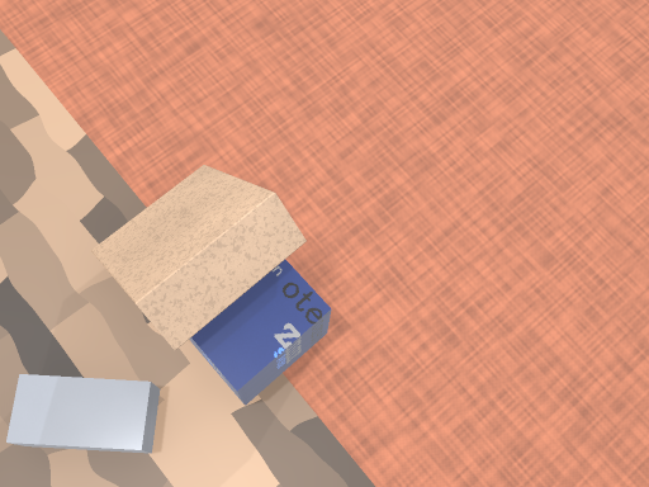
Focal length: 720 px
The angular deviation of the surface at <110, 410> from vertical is 90°.
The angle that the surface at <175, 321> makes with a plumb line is 48°.
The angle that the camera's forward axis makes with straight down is 20°.
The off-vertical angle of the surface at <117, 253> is 42°.
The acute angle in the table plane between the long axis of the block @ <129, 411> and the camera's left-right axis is 3°.
